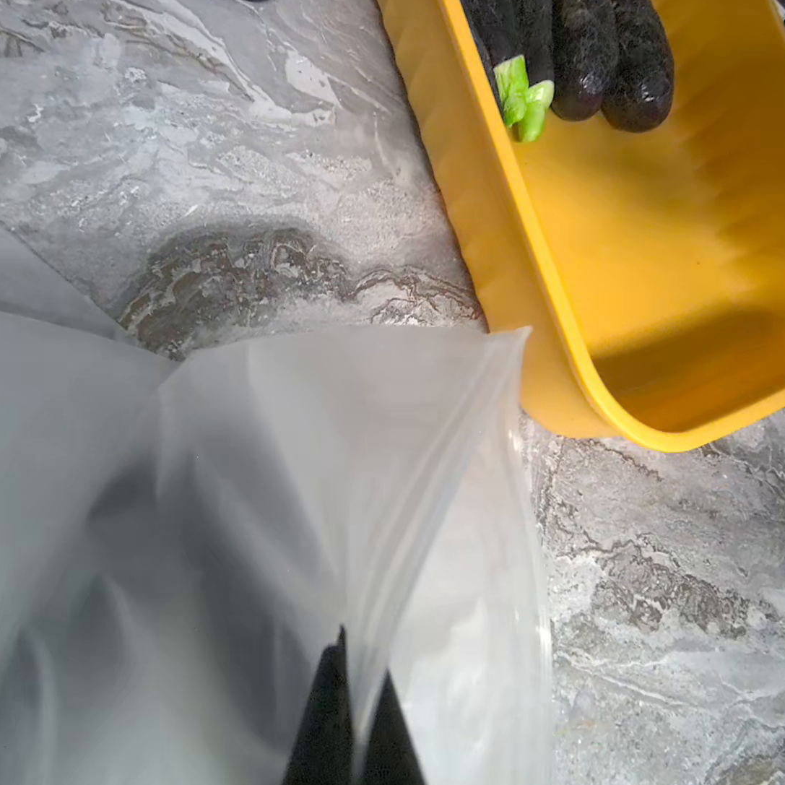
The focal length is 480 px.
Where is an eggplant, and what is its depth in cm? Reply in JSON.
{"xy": [586, 29], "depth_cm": 28.2}
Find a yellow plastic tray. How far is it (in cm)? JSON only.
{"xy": [635, 246], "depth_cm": 32.1}
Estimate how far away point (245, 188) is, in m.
0.238
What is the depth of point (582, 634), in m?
0.257
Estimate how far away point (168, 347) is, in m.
0.212
